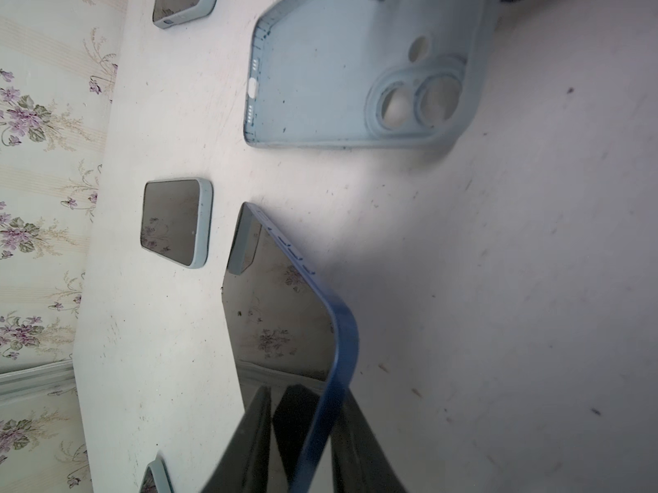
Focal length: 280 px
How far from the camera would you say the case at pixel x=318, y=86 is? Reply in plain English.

About 6.2 inches from the camera.

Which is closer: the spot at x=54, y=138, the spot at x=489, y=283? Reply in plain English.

I'd say the spot at x=489, y=283.

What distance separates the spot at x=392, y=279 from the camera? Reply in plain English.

I'd estimate 5.0 inches.

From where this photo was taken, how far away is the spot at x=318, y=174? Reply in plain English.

About 6.1 inches.

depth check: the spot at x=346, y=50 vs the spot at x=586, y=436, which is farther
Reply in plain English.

Looks like the spot at x=346, y=50.

